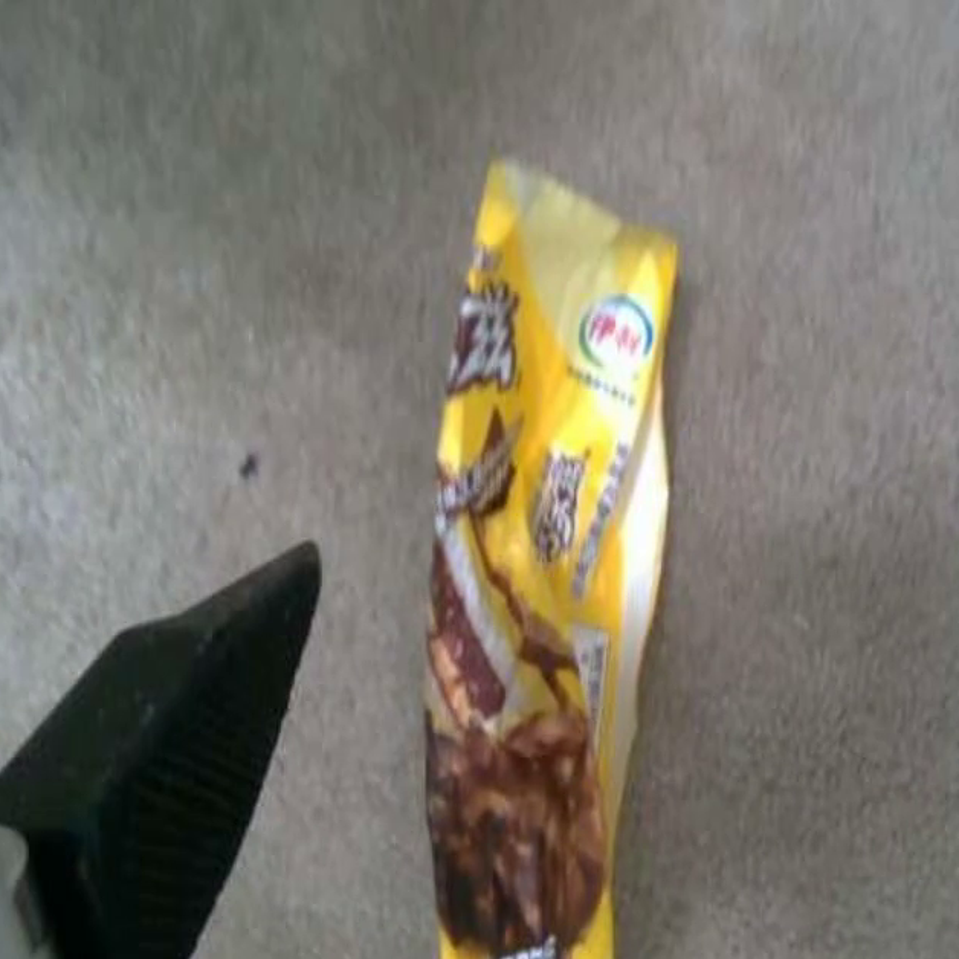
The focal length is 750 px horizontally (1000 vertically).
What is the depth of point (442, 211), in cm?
24.3
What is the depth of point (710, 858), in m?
0.227
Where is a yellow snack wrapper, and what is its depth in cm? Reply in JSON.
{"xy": [539, 581], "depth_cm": 20.7}
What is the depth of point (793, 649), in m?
0.235
